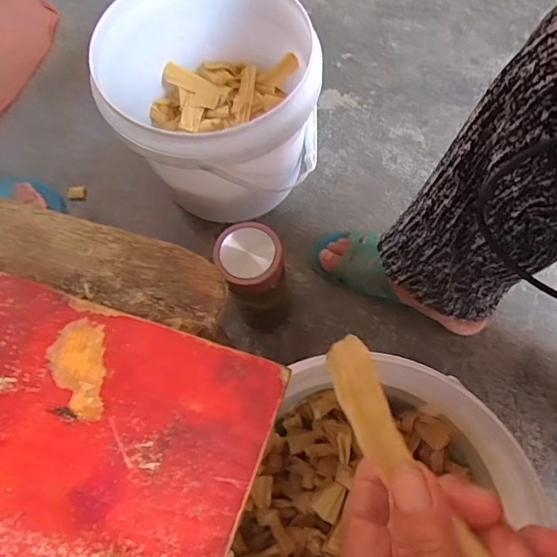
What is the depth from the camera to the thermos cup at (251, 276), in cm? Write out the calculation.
Opposite edges: (232, 224), (284, 323)
Actual size across the line of sight ≈ 13.0 cm
Apparent size = √((284 − 232)² + (323 − 224)²) = 112 px
Focal length ≈ 490 px
Distance = focal length × actual size ÷ apparent size = 490 × 13.0 ÷ 112 = 56.9 cm
